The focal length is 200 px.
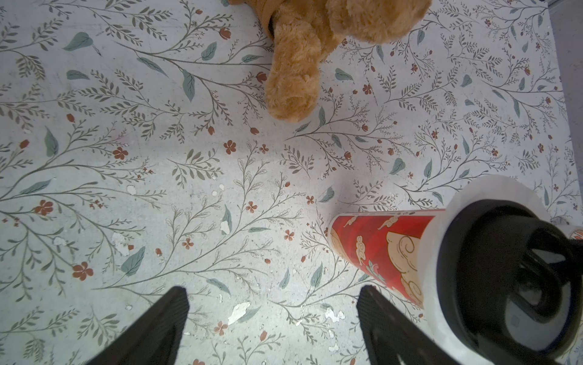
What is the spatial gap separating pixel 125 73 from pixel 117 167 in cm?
11.0

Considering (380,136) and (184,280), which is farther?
(380,136)

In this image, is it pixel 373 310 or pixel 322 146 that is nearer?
pixel 373 310

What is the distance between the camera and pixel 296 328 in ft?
0.872

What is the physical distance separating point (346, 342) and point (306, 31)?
374mm

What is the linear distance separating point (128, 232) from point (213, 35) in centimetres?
26.0

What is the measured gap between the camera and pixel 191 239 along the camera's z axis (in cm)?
25.0

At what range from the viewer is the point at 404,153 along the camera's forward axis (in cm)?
32.2

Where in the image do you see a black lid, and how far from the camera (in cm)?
(473, 252), 11.5 cm

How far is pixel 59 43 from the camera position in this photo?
240mm

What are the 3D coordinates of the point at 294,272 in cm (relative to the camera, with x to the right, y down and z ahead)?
(2.3, 11.4, 27.1)

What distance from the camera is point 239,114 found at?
27.6 centimetres

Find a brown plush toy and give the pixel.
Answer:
(296, 79)

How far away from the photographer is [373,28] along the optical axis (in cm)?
17.7

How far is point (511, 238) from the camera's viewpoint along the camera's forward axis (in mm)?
108

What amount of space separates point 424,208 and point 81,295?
462 mm

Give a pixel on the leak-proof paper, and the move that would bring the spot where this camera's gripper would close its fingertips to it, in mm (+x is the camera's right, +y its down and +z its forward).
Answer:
[492,189], offset (135, -45, 32)

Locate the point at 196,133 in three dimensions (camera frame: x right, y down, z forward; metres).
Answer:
(-0.103, -0.057, 0.262)

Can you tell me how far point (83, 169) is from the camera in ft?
0.765

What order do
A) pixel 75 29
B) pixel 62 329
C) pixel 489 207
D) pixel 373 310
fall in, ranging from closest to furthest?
pixel 373 310
pixel 489 207
pixel 62 329
pixel 75 29
